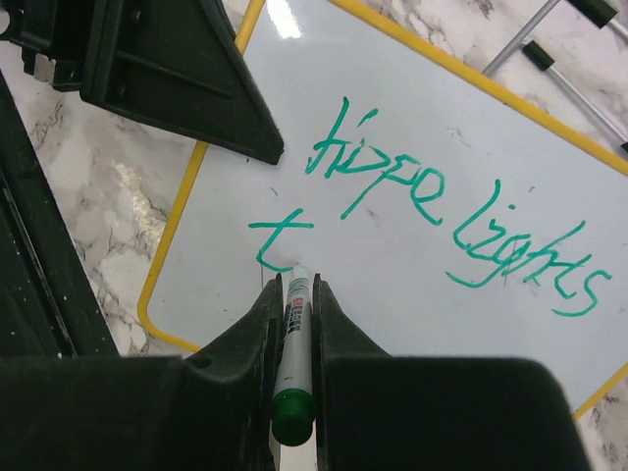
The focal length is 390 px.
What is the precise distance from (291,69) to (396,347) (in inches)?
6.46

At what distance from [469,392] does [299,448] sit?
28.5 centimetres

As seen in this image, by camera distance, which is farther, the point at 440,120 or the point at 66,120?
the point at 66,120

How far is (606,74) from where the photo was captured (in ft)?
1.068

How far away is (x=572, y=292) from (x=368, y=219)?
0.128 m

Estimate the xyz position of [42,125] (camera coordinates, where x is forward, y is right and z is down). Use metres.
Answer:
(0.285, -0.205, -0.084)

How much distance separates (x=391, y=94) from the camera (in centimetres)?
17.6

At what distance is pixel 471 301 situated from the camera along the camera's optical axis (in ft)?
0.719

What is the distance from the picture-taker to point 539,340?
0.231 meters

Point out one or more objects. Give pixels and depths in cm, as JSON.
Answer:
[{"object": "green-capped white marker", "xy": [294, 339], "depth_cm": 10.7}, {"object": "board", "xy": [412, 108], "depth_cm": 17.8}]

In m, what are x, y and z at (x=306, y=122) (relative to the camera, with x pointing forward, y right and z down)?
(0.180, -0.005, -0.054)

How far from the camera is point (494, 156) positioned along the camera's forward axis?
18.6cm

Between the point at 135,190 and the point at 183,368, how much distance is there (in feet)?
0.915

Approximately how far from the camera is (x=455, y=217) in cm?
19.9

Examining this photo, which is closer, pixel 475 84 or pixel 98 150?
pixel 475 84

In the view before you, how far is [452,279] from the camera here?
213 millimetres

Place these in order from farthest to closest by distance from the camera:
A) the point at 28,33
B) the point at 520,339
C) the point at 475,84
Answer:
1. the point at 520,339
2. the point at 475,84
3. the point at 28,33

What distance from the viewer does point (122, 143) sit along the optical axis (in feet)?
0.947
